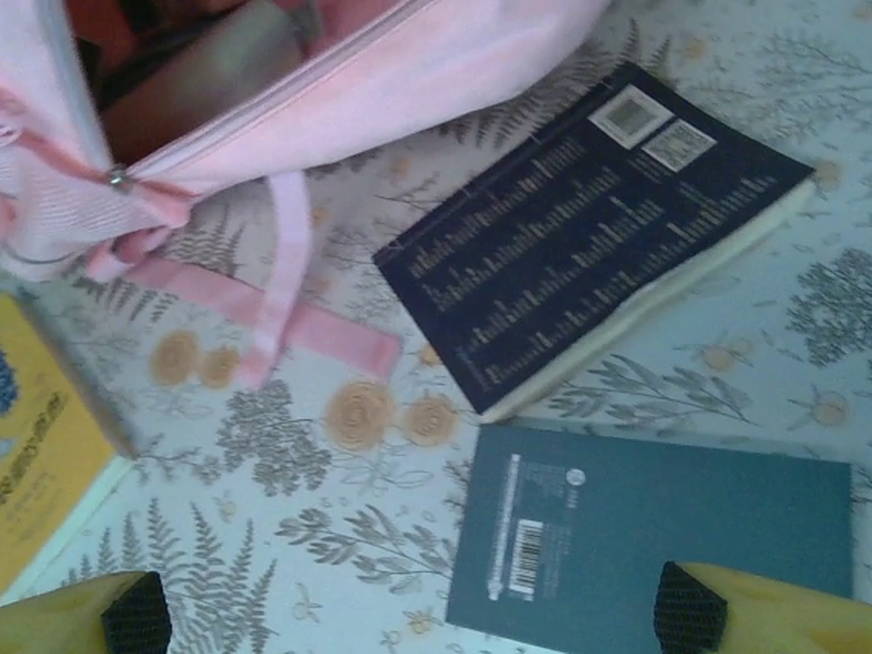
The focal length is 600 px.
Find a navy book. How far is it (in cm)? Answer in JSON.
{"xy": [584, 231], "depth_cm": 30.6}
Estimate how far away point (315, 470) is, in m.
0.327
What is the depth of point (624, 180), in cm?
30.8
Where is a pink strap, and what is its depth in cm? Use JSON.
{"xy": [287, 304], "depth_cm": 35.4}
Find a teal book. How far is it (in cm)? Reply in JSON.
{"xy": [645, 538], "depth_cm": 24.2}
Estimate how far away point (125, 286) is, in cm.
43.8
